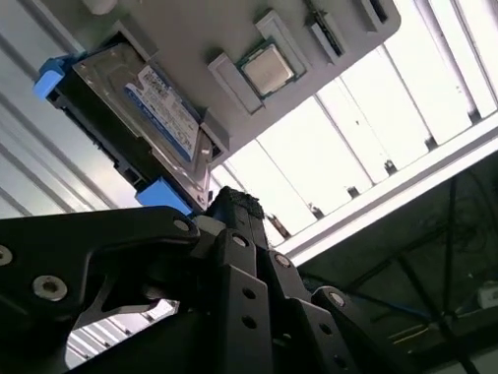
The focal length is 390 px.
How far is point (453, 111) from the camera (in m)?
0.341
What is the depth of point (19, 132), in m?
0.365
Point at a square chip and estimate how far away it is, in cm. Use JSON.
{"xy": [270, 70], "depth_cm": 31.1}
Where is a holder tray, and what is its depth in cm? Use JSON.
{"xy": [192, 31], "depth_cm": 30.6}
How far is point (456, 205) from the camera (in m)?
1.292
